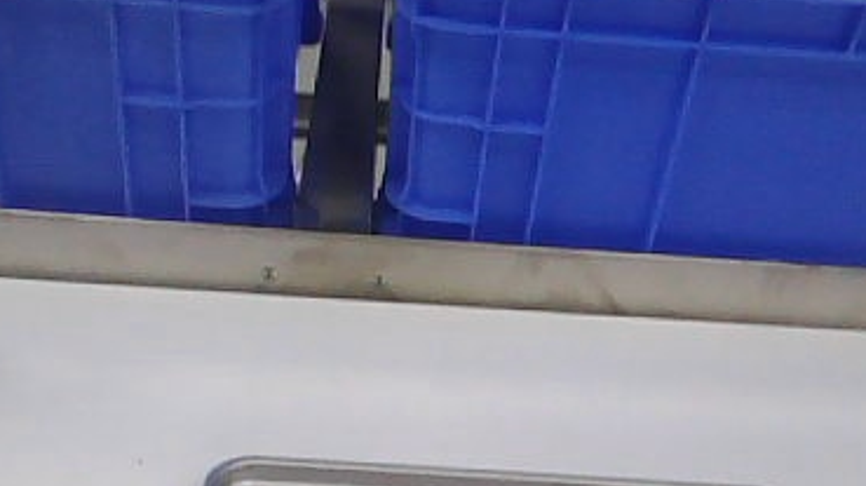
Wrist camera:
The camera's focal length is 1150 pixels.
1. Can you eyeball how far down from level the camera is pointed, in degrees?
~26 deg
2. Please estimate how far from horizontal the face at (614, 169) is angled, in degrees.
~79 deg
